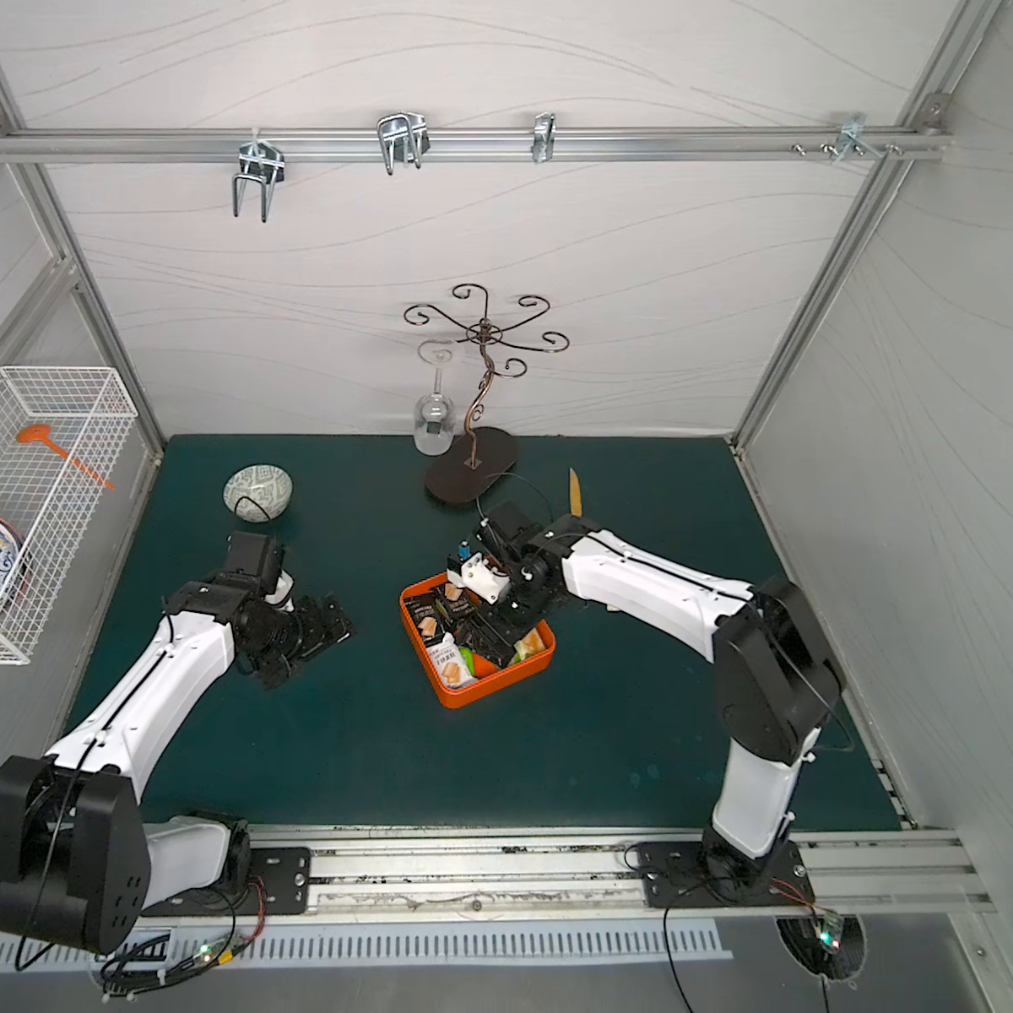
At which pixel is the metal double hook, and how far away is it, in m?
(260, 159), 0.799 m
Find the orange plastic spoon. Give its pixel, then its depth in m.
(34, 434), 0.797 m
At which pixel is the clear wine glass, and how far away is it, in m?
(433, 420), 0.973 m
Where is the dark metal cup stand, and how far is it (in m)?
(478, 457), 1.166 m
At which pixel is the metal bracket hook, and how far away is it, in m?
(851, 137), 0.782 m
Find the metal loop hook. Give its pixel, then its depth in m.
(405, 133), 0.786 m
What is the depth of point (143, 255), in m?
0.975
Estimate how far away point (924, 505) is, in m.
0.825
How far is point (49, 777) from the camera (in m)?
0.428
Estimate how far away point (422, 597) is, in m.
0.982
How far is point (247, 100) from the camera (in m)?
0.810
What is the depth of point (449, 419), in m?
0.963
